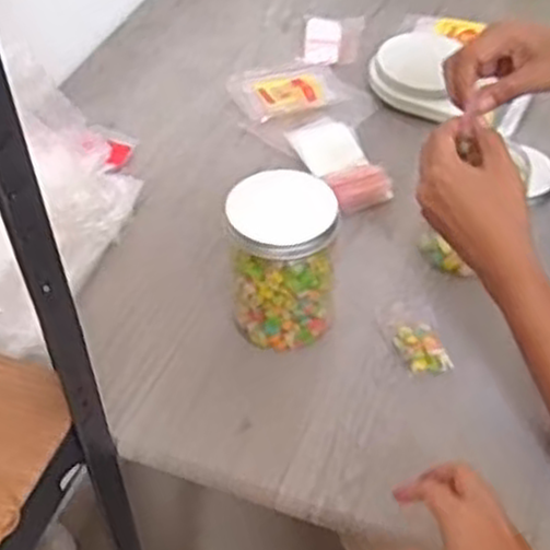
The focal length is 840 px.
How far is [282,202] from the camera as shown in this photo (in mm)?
668

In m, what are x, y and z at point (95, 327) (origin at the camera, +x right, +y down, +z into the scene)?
(-0.160, 0.047, 0.748)

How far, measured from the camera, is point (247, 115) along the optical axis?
0.968 m

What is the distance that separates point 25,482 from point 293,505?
0.203m

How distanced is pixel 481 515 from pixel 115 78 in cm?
73.6

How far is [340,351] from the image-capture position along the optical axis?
730 mm

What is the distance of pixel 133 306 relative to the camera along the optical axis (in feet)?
2.514

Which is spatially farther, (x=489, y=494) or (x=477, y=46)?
(x=477, y=46)

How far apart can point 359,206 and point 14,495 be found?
44.9 centimetres

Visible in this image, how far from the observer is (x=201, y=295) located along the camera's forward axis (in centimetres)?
77.8

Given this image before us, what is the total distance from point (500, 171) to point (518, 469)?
22.6 centimetres

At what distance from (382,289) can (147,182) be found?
0.919 ft

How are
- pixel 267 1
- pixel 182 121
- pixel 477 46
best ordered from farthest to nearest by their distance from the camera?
pixel 267 1 > pixel 182 121 > pixel 477 46

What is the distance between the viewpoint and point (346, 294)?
0.773 meters

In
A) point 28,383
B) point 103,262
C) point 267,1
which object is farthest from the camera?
point 267,1

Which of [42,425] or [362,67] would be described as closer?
[42,425]

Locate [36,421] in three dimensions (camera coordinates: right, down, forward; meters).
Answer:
(-0.162, 0.099, 0.571)

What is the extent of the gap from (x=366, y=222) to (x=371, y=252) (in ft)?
0.148

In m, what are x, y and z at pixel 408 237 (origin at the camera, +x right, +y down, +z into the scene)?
(0.133, -0.037, 0.829)

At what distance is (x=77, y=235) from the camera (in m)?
0.755

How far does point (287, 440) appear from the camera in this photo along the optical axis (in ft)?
2.213

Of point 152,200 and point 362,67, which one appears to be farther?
point 362,67

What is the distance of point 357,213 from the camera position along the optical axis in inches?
33.16
